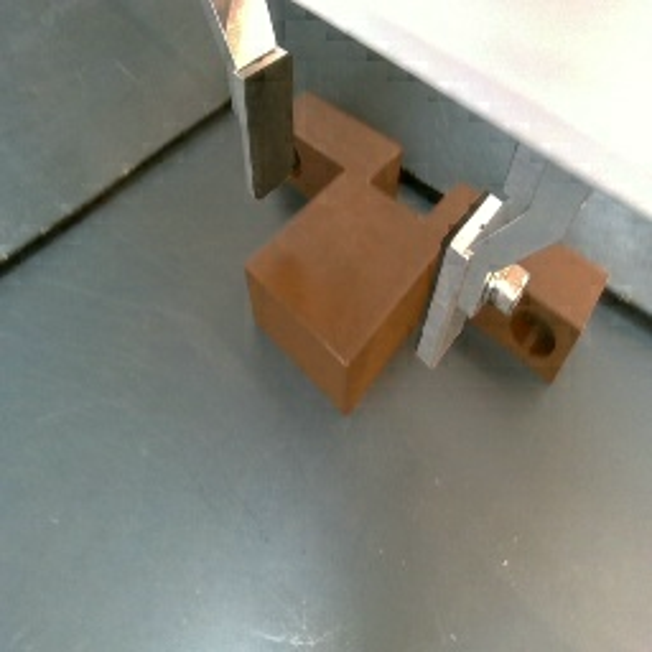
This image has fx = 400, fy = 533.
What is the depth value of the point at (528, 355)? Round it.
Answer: It's roughly 18 cm from the lens.
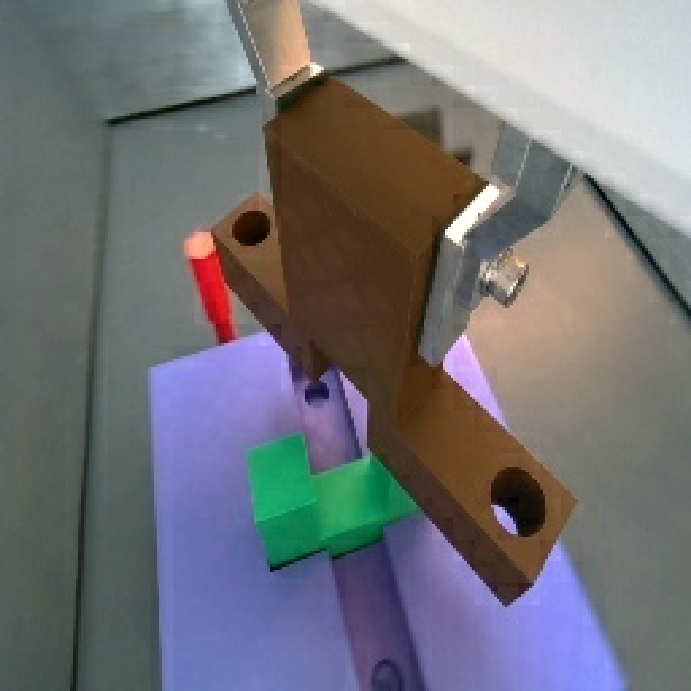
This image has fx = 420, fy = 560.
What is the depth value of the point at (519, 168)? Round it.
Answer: It's roughly 9 cm from the lens.
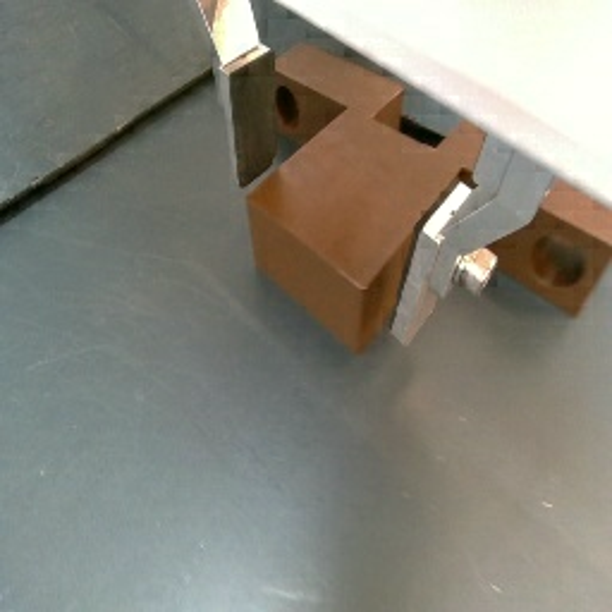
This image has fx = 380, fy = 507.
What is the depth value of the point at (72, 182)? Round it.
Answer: It's roughly 22 cm from the lens.
